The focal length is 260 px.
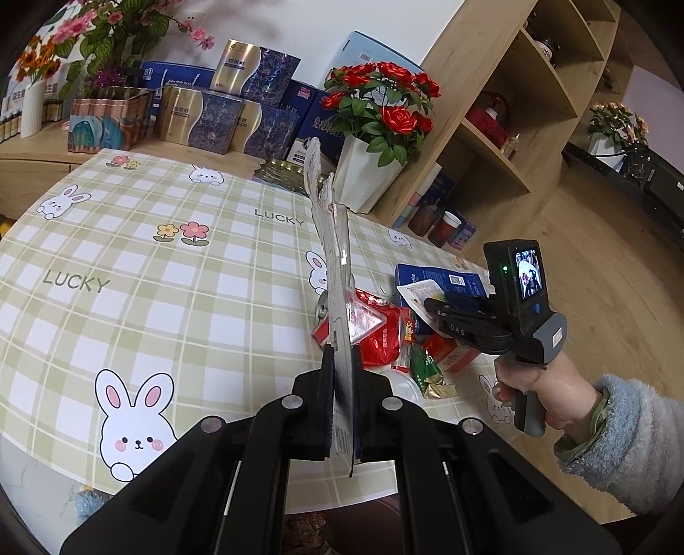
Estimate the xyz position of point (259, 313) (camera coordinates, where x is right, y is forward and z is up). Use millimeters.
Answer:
(-88, 276, -32)

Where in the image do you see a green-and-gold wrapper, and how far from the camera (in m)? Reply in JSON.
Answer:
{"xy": [428, 376], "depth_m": 0.291}

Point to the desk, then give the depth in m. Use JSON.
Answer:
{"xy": [128, 256], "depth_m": 0.230}

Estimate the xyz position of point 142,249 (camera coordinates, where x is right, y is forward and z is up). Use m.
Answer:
(-0.237, 0.248, 0.041)

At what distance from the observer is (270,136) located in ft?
2.155

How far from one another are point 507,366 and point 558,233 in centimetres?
78.8

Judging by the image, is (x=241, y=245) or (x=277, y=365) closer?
(x=277, y=365)

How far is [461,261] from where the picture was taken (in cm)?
76.9

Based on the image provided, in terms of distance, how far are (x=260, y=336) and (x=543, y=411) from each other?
1.030 feet

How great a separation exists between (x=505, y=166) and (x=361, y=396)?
0.849 metres

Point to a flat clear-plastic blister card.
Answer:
(331, 256)

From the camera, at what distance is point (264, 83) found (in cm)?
53.0

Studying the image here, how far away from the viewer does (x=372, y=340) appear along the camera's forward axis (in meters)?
0.267

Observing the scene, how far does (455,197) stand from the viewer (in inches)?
39.58

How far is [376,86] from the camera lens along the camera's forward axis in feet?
1.443

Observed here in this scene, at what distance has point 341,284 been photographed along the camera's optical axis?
12.0 centimetres

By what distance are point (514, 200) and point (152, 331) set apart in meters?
1.021

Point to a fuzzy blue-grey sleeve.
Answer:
(620, 440)

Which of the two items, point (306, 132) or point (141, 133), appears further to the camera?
point (306, 132)

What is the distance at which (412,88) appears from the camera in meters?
0.451

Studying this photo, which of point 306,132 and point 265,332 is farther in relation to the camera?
point 306,132
